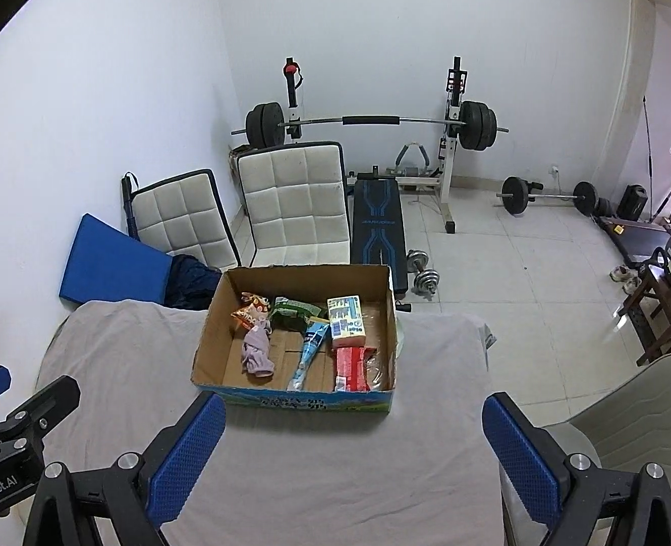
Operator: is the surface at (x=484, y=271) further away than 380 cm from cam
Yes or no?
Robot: No.
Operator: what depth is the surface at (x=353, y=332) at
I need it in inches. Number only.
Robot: 21.6
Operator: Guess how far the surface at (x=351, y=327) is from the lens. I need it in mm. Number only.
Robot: 556
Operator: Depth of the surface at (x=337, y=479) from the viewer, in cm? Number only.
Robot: 41.9
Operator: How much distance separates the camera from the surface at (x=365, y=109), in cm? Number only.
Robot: 188.0
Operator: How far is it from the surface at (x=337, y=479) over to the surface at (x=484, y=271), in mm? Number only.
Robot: 1502
